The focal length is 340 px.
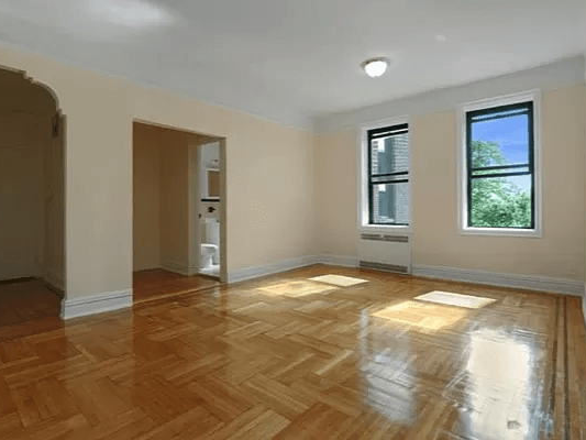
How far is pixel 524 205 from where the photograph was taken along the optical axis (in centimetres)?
431

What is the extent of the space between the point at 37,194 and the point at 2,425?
4347 mm

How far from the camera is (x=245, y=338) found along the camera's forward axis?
2.62 metres

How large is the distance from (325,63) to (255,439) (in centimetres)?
366

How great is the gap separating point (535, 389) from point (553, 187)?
9.97 feet

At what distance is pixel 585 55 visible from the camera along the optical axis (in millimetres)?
3677

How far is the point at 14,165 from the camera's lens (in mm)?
4733

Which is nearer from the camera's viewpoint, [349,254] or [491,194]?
[491,194]

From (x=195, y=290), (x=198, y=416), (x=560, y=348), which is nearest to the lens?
(x=198, y=416)

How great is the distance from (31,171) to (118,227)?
2546 mm

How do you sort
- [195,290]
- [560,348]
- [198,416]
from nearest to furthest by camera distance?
[198,416] → [560,348] → [195,290]

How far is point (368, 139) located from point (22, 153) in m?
5.18

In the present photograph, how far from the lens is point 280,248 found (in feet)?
17.9

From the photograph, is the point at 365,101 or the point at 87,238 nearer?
the point at 87,238

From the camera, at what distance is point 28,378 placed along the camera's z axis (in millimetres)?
1959

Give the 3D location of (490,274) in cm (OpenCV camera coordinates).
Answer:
(251, 69, 443)

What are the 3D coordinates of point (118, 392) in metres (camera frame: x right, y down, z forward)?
(-0.93, 0.91, 1.81)

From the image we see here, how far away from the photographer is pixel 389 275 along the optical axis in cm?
508

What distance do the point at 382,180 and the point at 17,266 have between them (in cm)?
552

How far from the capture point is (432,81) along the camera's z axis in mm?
4450

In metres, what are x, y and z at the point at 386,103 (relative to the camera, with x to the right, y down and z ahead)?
(1.43, -1.77, 5.30)

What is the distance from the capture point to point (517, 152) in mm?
4341
